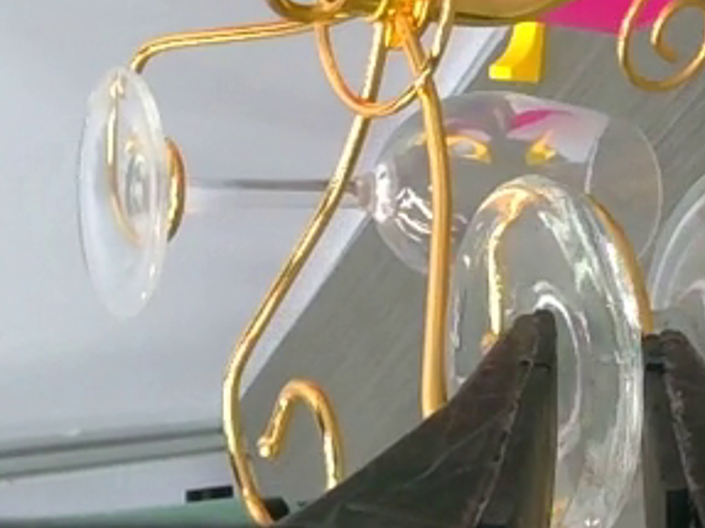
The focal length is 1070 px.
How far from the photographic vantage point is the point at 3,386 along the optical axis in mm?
1029

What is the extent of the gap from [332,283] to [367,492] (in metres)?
0.889

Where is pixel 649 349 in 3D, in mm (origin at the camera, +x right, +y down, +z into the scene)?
(35, 10, 123)

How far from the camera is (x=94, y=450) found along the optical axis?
115.4cm

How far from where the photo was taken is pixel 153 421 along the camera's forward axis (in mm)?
1168

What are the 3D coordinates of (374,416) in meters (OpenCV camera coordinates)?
(0.022, 0.124, 0.900)

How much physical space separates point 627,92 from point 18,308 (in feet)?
1.756

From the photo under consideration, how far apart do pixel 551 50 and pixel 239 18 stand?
0.657ft

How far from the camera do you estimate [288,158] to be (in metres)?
0.843

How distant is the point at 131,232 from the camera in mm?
315

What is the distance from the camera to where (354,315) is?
3.083ft

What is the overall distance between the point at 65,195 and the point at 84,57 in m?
0.141

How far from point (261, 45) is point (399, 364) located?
0.283m

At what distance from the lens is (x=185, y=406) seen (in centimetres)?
115.9

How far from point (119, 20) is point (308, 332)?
1.321 feet

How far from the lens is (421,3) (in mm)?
233

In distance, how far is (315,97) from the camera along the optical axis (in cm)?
79.0

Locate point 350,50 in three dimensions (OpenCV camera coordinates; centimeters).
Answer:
(0.1, -14.3, 72.8)
